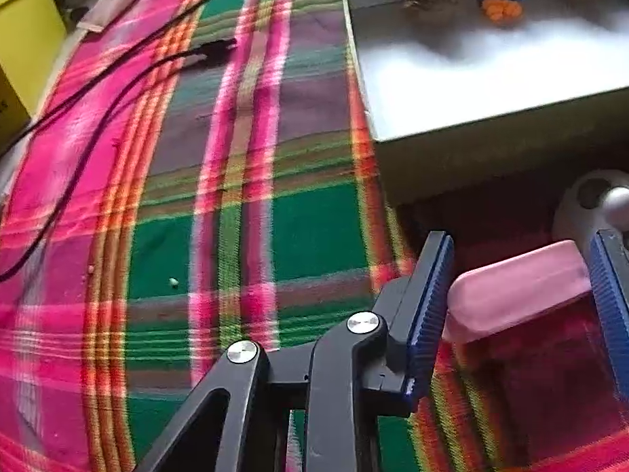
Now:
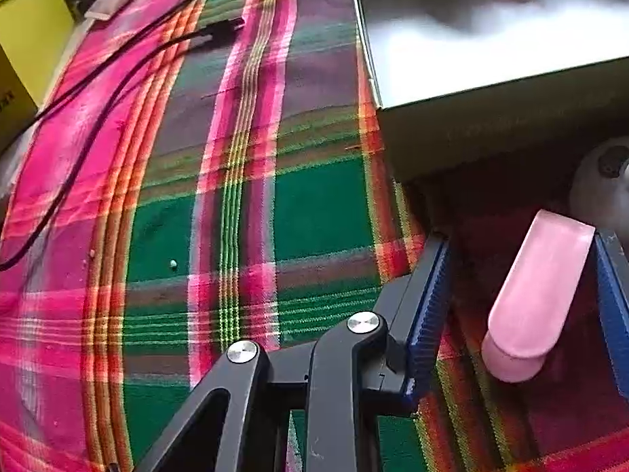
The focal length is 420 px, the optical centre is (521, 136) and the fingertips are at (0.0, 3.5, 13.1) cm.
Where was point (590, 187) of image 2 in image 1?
[571, 218]
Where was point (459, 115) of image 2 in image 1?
[449, 145]
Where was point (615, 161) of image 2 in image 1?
[593, 193]
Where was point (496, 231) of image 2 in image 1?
[484, 255]
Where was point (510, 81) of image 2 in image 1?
[498, 115]
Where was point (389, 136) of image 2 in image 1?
[383, 164]
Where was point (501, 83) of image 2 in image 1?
[489, 117]
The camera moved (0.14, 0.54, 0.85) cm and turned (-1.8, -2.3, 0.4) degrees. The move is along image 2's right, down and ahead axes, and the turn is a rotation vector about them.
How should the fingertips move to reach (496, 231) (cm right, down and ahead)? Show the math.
In image 1: (484, 255)
Lens distortion: small
Corrected for the turn = (484, 255) rotated by (1.8, 2.3, -0.4) degrees = (502, 241)
Parallax in y = 241 - 231 = 10 px
Pixels from centre = 241 - 136 = 105 px
Depth = (focal length * move down - pixels from centre * move ahead) / parallax = (420 * 0.54 - 105 * 0.85) / 10 = (226.8 - 89.25) / 10 = 137.55 / 10 = 13.8 cm
Right of the camera = (x - centre x) * depth / focal length = (496 - 521) * 13.8 / 420 = -0.8 cm
Down from the camera = (y - centre y) * depth / focal length = (231 - 136) * 13.8 / 420 = 3.1 cm
Offset = (right, down, depth) - fingertips = (-0.8, 3.1, 13.8) - (0.0, 3.5, 13.1) = (-0.8, -0.4, 0.7) cm
Between the fingers? maybe
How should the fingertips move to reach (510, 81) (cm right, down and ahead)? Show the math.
In image 1: (498, 115)
Lens distortion: small
Corrected for the turn = (498, 115) rotated by (1.8, 2.3, -0.4) degrees = (515, 102)
Parallax in y = 102 - 81 = 21 px
Pixels from centre = 102 - 136 = -34 px
Depth = (focal length * move down - pixels from centre * move ahead) / parallax = (420 * 0.54 - (-34) * 0.85) / 21 = (226.8 - (-28.9)) / 21 = 255.7 / 21 = 12.2 cm
Right of the camera = (x - centre x) * depth / focal length = (510 - 521) * 12.2 / 420 = -0.3 cm
Down from the camera = (y - centre y) * depth / focal length = (81 - 136) * 12.2 / 420 = -1.6 cm
Offset = (right, down, depth) - fingertips = (-0.3, -1.6, 12.2) - (0.0, 3.5, 13.1) = (-0.3, -5.1, -0.9) cm
Between the fingers? no
